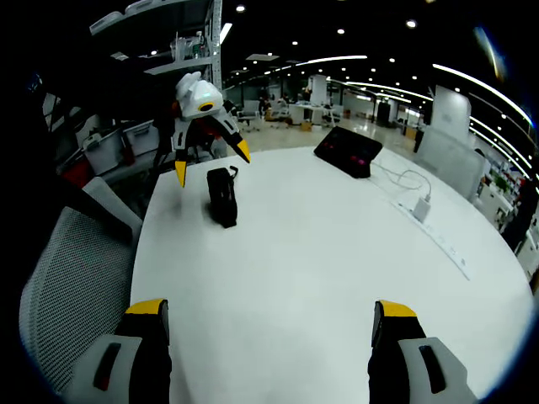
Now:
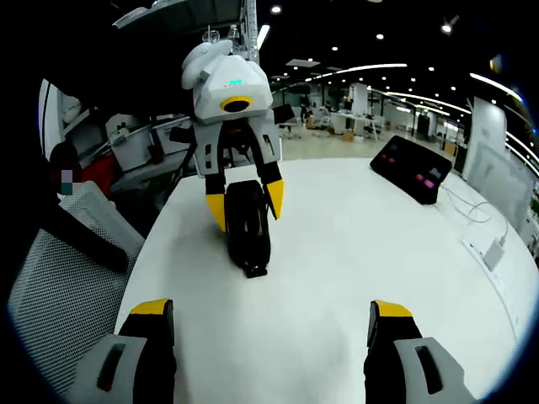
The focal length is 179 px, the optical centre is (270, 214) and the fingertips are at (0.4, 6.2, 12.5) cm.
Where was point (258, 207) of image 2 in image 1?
[228, 181]
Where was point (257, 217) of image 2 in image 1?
[228, 188]
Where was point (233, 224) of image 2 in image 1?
[213, 192]
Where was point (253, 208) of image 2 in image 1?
[225, 182]
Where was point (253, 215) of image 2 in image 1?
[226, 186]
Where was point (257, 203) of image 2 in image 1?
[227, 178]
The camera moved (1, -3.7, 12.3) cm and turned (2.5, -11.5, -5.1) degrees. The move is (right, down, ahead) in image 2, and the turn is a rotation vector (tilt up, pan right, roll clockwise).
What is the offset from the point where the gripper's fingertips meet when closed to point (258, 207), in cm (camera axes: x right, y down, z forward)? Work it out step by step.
In image 1: (228, 181)
Lens distortion: small
Corrected for the turn = (228, 181) rotated by (-2.5, 11.5, 5.1) degrees = (267, 188)
Parallax in y = 188 - 207 = -19 px
Pixels from centre = 188 - 214 = -26 px
Depth = (focal length * move down - pixels from centre * move ahead) / parallax = (179 * (-3.7) - (-26) * 12.3) / (-19) = (-662.3 - (-319.8)) / (-19) = -342.5 / (-19) = 18.0 cm
Right of the camera = (x - centre x) * depth / focal length = (258 - 270) * 18.0 / 179 = -1.2 cm
Down from the camera = (y - centre y) * depth / focal length = (207 - 214) * 18.0 / 179 = -0.7 cm
From the fingertips = (right, down, depth) - fingertips = (-1.2, -0.7, 18.0) - (0.4, 6.2, 12.5) = (-1.6, -6.9, 5.5) cm
If I closed now, would that point be between the fingertips? no
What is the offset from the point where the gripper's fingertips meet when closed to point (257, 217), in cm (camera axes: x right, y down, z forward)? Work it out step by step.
In image 1: (228, 188)
Lens distortion: small
Corrected for the turn = (228, 188) rotated by (-2.5, 11.5, 5.1) degrees = (267, 195)
Parallax in y = 195 - 217 = -22 px
Pixels from centre = 195 - 214 = -19 px
Depth = (focal length * move down - pixels from centre * move ahead) / parallax = (179 * (-3.7) - (-19) * 12.3) / (-22) = (-662.3 - (-233.7)) / (-22) = -428.6 / (-22) = 19.5 cm
Right of the camera = (x - centre x) * depth / focal length = (257 - 270) * 19.5 / 179 = -1.4 cm
Down from the camera = (y - centre y) * depth / focal length = (217 - 214) * 19.5 / 179 = 0.3 cm
From the fingertips = (right, down, depth) - fingertips = (-1.4, 0.3, 19.5) - (0.4, 6.2, 12.5) = (-1.8, -5.9, 7.0) cm
If I closed now, would that point be between the fingertips? no
